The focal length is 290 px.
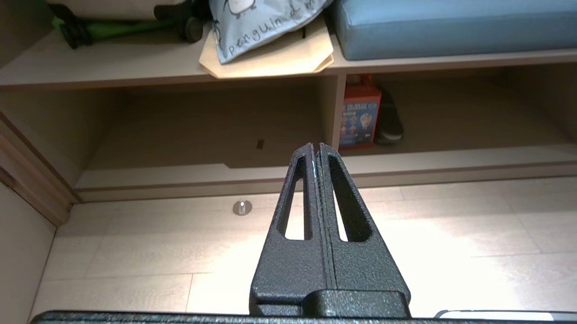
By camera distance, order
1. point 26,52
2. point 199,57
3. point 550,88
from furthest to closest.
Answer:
point 550,88 > point 26,52 > point 199,57

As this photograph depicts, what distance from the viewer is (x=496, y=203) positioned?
2.888ft

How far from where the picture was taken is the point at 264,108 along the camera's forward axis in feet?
3.63

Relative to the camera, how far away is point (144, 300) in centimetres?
73.1

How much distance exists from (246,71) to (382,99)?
558 mm

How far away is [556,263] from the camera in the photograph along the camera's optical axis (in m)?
0.75

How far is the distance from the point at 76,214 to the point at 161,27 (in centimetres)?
62.2

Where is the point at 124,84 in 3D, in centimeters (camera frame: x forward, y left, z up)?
(63.4, 35.8, 17.4)

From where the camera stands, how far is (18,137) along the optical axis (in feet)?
2.42

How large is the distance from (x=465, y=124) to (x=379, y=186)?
39.1 centimetres

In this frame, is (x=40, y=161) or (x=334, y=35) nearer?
(x=334, y=35)

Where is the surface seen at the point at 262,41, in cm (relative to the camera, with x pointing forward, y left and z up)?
(65.1, 6.0, 27.3)

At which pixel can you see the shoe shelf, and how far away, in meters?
[451,157], 0.908 meters

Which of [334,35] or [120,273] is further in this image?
[120,273]

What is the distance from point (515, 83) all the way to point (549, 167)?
42.9cm

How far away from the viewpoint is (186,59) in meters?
0.68

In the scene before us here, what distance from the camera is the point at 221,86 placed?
1170 millimetres

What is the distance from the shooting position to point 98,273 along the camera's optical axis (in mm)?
782
